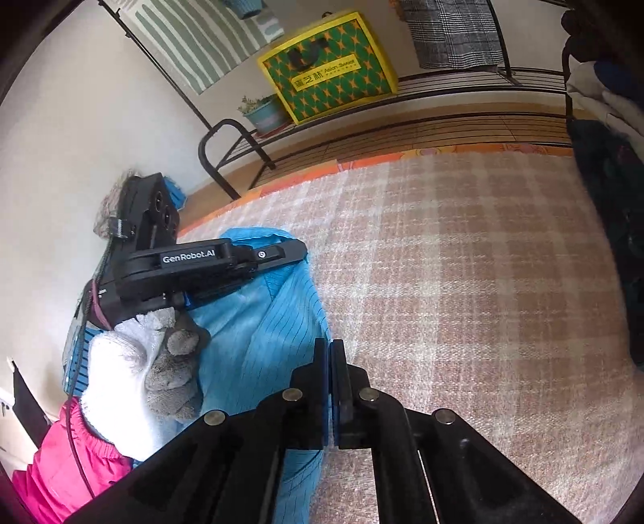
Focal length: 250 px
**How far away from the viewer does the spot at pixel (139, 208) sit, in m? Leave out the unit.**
0.134

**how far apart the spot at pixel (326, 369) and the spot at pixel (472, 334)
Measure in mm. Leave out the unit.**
76

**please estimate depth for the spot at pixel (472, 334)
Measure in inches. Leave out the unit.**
4.3

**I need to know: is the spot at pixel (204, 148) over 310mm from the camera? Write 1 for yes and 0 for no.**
1

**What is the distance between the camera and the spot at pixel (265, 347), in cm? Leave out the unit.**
16.4

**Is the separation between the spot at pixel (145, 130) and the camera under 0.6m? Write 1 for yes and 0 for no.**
0

